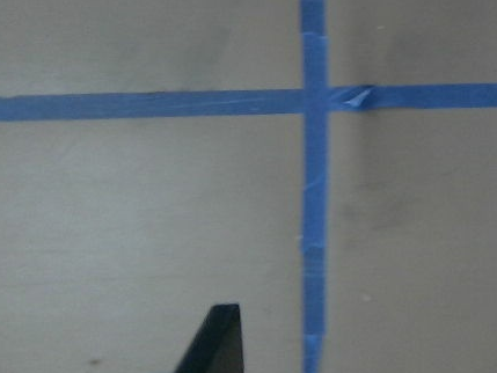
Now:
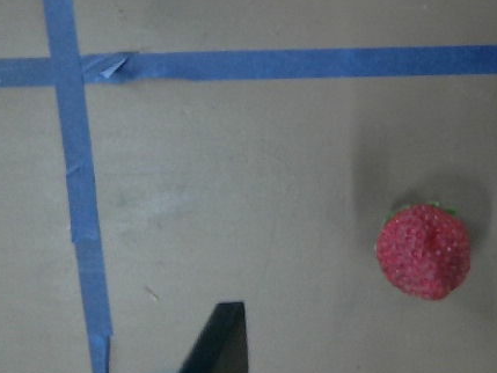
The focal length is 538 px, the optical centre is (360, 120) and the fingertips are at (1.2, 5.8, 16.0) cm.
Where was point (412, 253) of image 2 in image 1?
out of view
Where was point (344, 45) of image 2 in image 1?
out of view
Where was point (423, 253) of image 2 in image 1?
out of view
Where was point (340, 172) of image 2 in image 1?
out of view
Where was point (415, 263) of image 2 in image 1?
out of view
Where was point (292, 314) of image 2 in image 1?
[484, 309]
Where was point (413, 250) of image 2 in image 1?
out of view
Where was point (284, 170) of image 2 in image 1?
[489, 184]
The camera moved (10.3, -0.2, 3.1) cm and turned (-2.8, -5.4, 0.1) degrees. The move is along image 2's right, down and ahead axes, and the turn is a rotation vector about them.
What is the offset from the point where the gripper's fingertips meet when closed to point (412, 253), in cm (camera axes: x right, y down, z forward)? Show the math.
Match in image 1: out of view, so can't triangulate
Estimated depth ≈ 17.0 cm
Right of the camera = (x - centre x) · depth / focal length = (412 - 360) · 17.0 / 538 = 1.6 cm
Down from the camera = (y - centre y) · depth / focal length = (253 - 120) · 17.0 / 538 = 4.2 cm
Offset = (right, down, depth) - fingertips = (1.6, 4.2, 17.0) - (1.2, 5.8, 16.0) = (0.4, -1.6, 1.0) cm
Would closing now pinch that exact spot? maybe
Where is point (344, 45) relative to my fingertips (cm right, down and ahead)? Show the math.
Match in image 1: out of view, so can't triangulate
Estimated depth ≈ 18.3 cm
Right of the camera = (x - centre x) · depth / focal length = (344 - 360) · 18.3 / 538 = -0.5 cm
Down from the camera = (y - centre y) · depth / focal length = (45 - 120) · 18.3 / 538 = -2.6 cm
Offset = (right, down, depth) - fingertips = (-0.5, -2.6, 18.3) - (1.2, 5.8, 16.0) = (-1.7, -8.4, 2.3) cm
Would closing now pinch that exact spot? no
